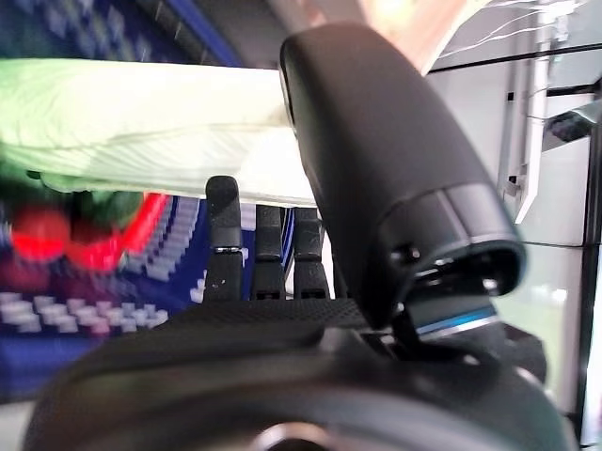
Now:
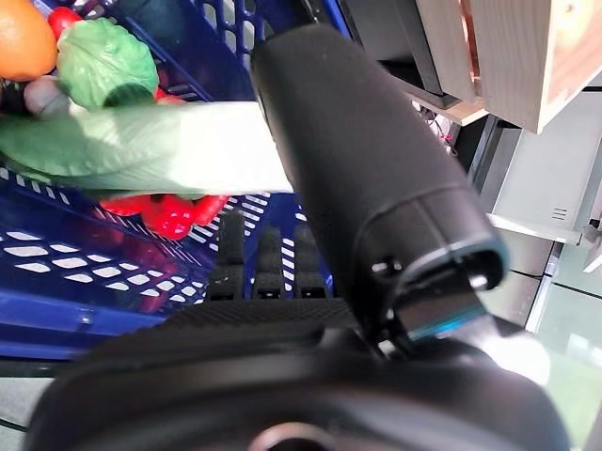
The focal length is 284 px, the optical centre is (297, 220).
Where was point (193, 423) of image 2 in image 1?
on the gripper
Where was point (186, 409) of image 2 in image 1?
on the gripper
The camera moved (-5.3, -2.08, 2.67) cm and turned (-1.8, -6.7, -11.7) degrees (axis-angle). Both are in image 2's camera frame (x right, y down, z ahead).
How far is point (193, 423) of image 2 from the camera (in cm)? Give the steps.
In image 1: it moves with the camera, so can't triangulate
Depth: about 4.6 cm
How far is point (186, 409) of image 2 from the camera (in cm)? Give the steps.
In image 1: it moves with the camera, so can't triangulate
Depth: about 4.7 cm
